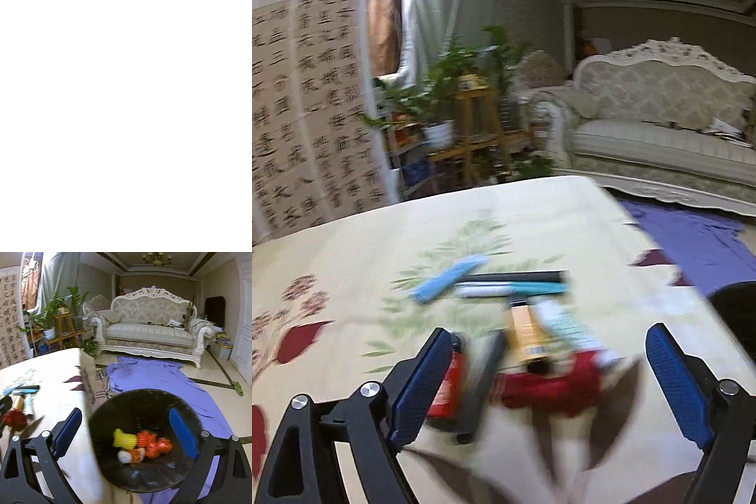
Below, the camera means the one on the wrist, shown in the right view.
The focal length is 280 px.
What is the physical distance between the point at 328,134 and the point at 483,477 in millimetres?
1196

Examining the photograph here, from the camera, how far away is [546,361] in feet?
0.559

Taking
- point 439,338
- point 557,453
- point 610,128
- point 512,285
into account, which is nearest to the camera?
point 439,338

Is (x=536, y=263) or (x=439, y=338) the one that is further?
(x=536, y=263)

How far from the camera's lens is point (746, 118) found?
1.282 m

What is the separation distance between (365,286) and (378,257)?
0.059 metres

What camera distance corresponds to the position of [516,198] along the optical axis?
1.366 ft

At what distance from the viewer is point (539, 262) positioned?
28.3 cm

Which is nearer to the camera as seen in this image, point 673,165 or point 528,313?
point 528,313

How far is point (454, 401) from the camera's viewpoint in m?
0.162

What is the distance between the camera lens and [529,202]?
15.79 inches

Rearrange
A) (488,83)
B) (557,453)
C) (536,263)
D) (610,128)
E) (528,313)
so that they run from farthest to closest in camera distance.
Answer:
(610,128), (488,83), (536,263), (528,313), (557,453)

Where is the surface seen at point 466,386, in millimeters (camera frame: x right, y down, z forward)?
(-29, 92, 177)

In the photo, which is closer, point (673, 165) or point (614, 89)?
point (673, 165)

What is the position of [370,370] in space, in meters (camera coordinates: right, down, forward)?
(-0.114, 0.095, 0.199)

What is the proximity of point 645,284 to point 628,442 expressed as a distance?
14.7cm

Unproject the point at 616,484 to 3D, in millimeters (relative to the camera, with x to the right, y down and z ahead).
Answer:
(57, 131, 106)

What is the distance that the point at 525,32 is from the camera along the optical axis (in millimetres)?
2924

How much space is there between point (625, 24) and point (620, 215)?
18.503 feet

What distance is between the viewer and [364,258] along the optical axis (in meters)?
0.341

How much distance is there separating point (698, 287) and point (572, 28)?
5.106 m

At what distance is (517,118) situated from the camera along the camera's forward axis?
1457 mm

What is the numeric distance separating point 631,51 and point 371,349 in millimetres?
2592
